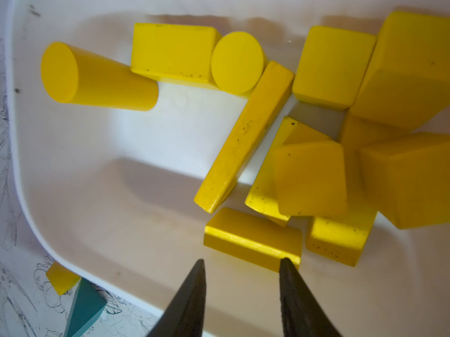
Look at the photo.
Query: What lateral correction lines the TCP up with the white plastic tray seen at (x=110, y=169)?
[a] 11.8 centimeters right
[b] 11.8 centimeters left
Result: [b]
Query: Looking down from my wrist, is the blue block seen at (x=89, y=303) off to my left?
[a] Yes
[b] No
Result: [a]
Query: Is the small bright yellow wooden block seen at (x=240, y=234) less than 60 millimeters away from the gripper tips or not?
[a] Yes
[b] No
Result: [a]
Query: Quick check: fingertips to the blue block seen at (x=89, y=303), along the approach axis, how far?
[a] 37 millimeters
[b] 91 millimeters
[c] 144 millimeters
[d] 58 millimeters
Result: [d]
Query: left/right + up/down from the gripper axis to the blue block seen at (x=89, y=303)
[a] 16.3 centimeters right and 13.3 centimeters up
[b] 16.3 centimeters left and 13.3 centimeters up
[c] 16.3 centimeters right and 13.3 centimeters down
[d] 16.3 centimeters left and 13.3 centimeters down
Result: [d]
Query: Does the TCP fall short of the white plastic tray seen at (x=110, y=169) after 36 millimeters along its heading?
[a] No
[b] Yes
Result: [b]
